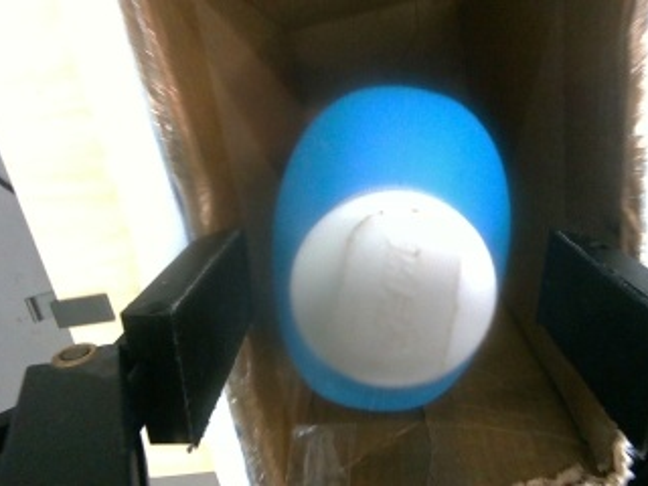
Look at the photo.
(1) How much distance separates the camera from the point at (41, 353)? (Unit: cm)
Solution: 116.7 cm
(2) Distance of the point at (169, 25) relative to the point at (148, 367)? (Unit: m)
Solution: 0.070 m
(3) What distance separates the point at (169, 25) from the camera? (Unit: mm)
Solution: 94 mm
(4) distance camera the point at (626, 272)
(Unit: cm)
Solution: 7.4 cm
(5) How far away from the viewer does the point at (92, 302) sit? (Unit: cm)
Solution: 33.0 cm
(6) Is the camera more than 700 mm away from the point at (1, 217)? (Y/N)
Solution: Y
